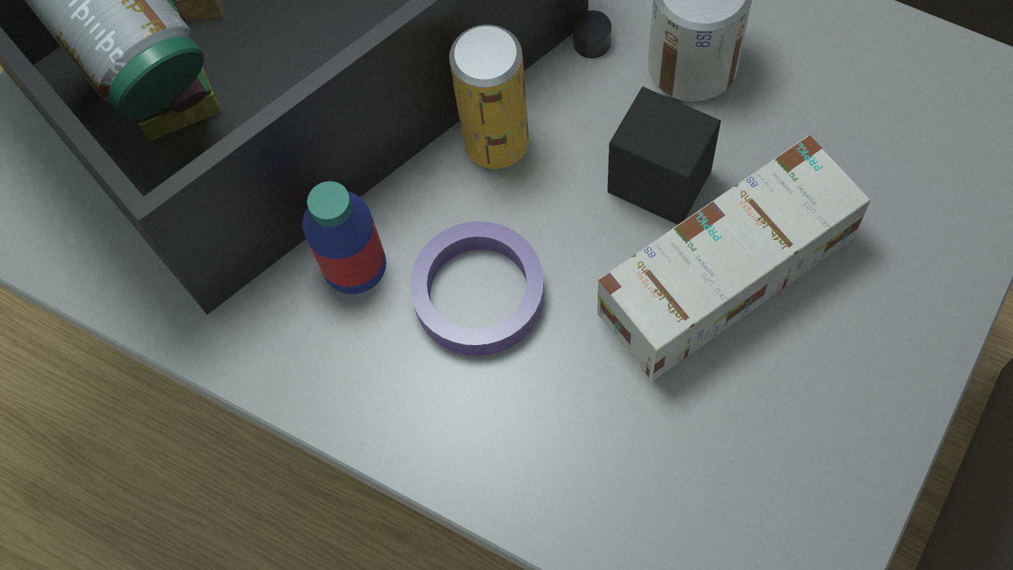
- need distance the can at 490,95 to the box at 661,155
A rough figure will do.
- 13 cm or so.
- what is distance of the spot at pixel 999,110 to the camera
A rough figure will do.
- Roughly 105 cm.
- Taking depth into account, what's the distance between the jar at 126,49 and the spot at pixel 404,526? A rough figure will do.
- I'd say 80 cm.
